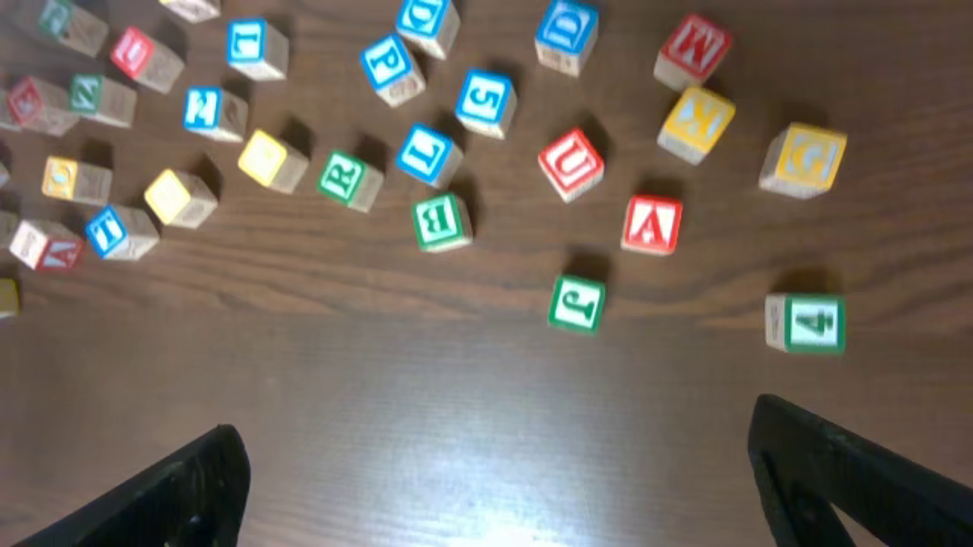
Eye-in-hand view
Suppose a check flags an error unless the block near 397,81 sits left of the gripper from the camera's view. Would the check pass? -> yes
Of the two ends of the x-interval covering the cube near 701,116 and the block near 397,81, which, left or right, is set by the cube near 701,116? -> right
